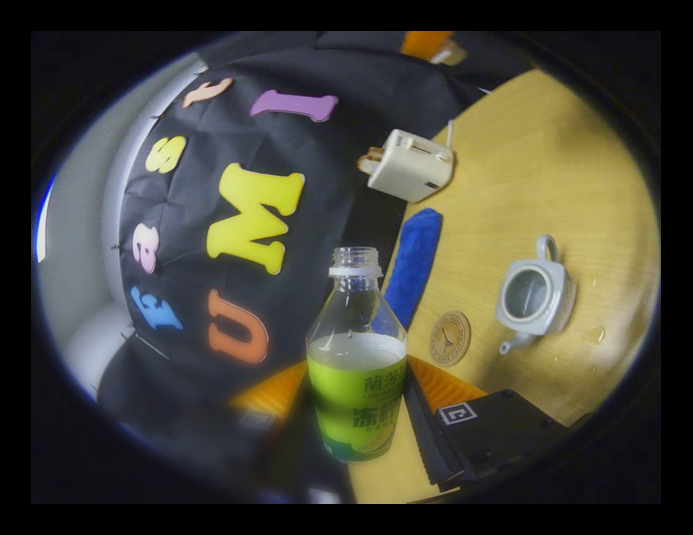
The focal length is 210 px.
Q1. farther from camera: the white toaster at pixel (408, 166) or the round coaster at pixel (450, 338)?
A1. the white toaster

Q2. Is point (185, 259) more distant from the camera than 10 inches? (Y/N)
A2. Y

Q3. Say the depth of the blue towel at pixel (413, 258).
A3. 15.1 inches

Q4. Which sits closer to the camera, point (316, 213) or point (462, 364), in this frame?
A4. point (462, 364)

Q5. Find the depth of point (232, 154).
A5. 18.5 inches

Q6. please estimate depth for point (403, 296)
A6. 15.5 inches

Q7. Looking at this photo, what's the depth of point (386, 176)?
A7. 15.0 inches

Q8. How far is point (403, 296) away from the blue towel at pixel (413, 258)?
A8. 3.4 inches

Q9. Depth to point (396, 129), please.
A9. 12.4 inches

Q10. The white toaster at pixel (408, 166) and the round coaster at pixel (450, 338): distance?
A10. 13.0 inches

